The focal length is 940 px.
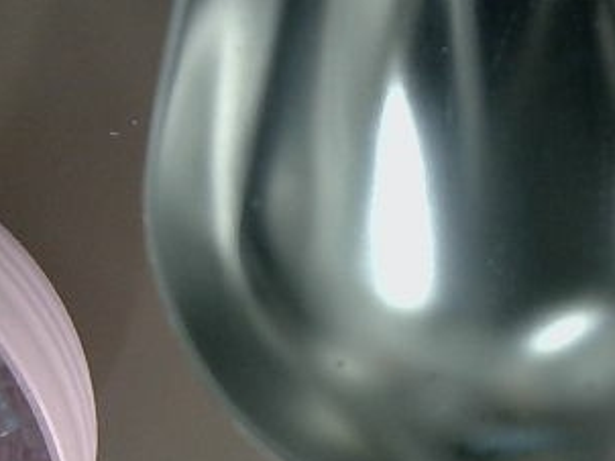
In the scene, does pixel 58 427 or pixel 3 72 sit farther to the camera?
pixel 3 72

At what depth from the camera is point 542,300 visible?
0.129m

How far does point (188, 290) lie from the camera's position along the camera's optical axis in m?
0.148

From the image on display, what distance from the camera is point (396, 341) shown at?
13.1cm

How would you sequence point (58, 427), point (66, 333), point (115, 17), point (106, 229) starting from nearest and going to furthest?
point (58, 427) < point (66, 333) < point (115, 17) < point (106, 229)

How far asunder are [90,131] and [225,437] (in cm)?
12.1

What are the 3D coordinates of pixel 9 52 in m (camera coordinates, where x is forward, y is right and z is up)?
(0.323, -0.095, 0.056)

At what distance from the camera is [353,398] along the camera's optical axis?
0.433 feet

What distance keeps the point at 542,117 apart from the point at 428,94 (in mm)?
20

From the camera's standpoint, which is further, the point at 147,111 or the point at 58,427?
the point at 147,111

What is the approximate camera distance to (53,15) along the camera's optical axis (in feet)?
1.038

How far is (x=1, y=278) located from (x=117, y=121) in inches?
3.08

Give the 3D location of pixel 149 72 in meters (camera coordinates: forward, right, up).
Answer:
(0.317, -0.050, 0.050)

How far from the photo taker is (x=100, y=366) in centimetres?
35.8

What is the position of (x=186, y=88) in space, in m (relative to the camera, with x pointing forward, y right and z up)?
(0.176, -0.021, 0.025)

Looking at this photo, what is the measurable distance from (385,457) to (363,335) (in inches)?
0.69

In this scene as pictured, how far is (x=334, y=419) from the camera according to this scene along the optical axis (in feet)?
0.437

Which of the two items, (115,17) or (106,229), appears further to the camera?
(106,229)

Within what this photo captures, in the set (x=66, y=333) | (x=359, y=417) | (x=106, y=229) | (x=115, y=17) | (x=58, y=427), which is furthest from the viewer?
(x=106, y=229)

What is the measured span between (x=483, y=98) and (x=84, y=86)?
19.2 centimetres

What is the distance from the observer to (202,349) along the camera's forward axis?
14.7 cm

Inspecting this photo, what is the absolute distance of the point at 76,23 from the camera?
0.316 m

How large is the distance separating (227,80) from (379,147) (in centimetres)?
3.2
